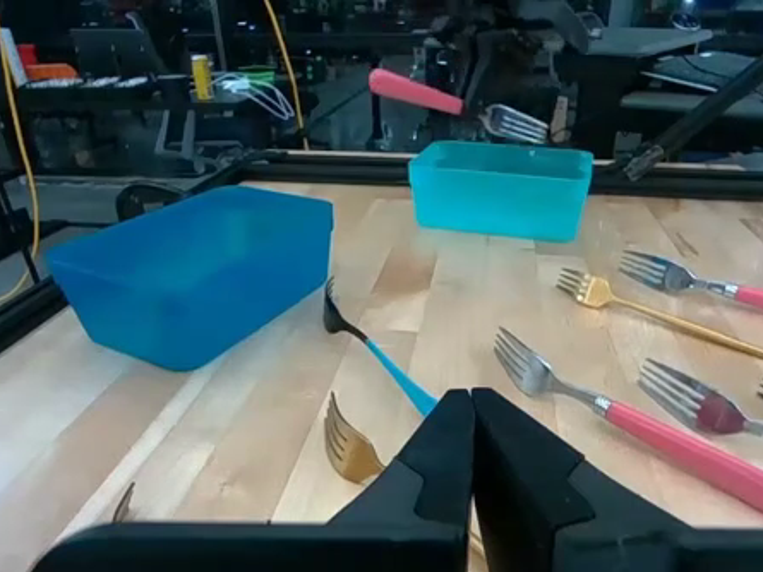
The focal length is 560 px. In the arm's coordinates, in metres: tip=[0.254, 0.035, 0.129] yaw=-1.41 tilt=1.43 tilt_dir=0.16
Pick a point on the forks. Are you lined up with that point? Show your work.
Forks: pixel (684, 411)
Spot straight below the gripper: below the picture
Offset right in the picture ≈ 0.147 m
Offset up in the picture ≈ 0.169 m
Picture right, in the arm's axes = (cos(yaw), sin(yaw)) = (cos(-1.41), sin(-1.41)) = (0.160, -0.987)
Picture up, in the arm's axes = (-sin(yaw), cos(yaw)) = (0.987, 0.160)
Move = offset right × picture right + offset up × picture up = 0.147 × (0.160, -0.987) + 0.169 × (0.987, 0.160) = (0.190, -0.118) m
Target = tip + move = (0.254, 0.035) + (0.190, -0.118) = (0.444, -0.083) m
Distance to move = √(0.190² + (-0.118)²) = 0.224 m
Lined up (within 0.02 m)? 0.224 ≥ 0.02, so no
